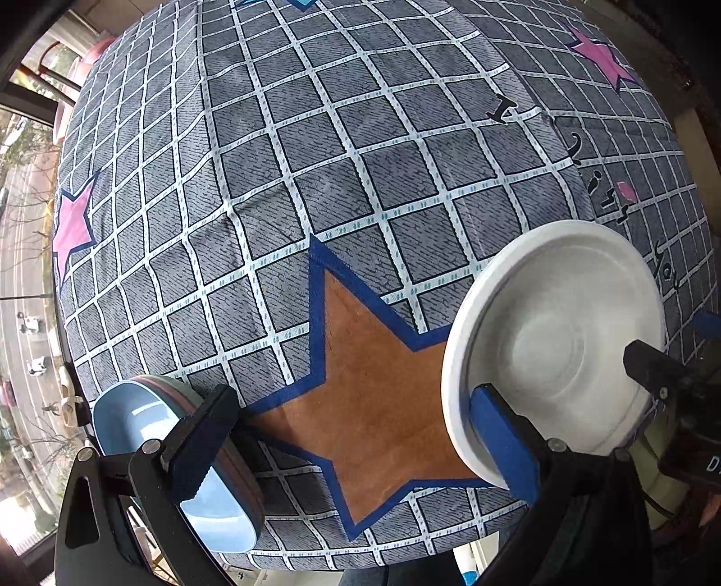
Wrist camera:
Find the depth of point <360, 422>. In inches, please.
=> Around 5.6 inches.
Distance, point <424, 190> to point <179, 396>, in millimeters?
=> Best guess: 173 millimeters.
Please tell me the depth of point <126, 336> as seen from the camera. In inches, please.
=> I'd say 6.0 inches.
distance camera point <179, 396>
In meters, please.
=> Depth: 0.123 meters.
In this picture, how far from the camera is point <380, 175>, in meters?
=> The depth is 0.134 meters.
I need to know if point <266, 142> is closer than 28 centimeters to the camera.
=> yes
